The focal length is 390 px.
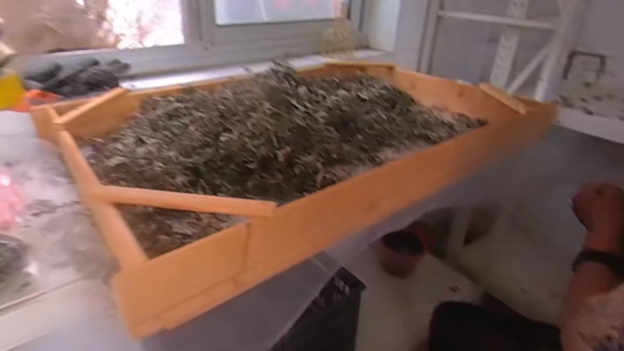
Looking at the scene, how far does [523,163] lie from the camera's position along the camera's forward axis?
1444mm

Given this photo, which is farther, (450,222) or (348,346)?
(450,222)

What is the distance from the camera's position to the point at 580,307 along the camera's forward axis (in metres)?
0.578

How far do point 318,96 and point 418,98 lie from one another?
0.318m

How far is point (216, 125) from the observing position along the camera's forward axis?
0.598 meters

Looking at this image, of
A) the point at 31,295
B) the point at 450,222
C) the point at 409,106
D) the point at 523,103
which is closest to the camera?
the point at 31,295

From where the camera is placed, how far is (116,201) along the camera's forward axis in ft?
1.300

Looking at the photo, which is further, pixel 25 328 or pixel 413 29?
pixel 413 29

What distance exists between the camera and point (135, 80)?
80.3 centimetres

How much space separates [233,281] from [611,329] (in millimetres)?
475

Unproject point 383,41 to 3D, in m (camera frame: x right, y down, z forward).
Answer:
(0.238, -0.449, 1.311)

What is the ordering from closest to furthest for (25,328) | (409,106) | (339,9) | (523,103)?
(25,328) → (523,103) → (409,106) → (339,9)

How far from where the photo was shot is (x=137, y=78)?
0.806 meters

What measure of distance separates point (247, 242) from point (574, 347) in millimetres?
483

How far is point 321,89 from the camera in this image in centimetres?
93.1

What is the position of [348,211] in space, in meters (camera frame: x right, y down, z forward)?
(0.047, 0.047, 0.503)

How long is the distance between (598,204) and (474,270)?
97.8cm

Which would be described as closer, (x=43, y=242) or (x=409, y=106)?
(x=43, y=242)

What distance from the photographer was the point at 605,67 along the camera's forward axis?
5.193ft

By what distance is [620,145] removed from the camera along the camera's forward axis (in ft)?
3.728

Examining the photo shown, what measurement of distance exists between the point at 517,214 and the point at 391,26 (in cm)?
94.4

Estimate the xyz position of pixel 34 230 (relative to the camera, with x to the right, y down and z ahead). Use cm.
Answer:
(-36.2, 7.1, 48.2)

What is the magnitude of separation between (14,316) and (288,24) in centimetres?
86.6
